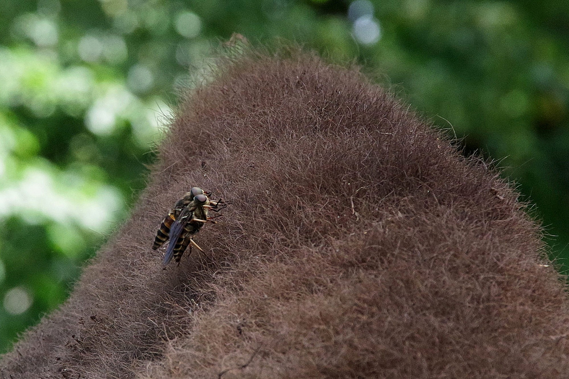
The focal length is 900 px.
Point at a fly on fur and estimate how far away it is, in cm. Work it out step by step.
Location: (185, 223)
Edge pixels: (162, 264), (208, 192)
Apparent size = √((208 − 162)² + (264 − 192)²) = 85 px
Actual size ≈ 2.1 cm
Depth = focal length × actual size / apparent size = 900 × 2.1 / 85 = 22.2 cm
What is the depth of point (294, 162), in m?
0.217
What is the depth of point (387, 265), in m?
0.187
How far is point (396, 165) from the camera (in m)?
0.211
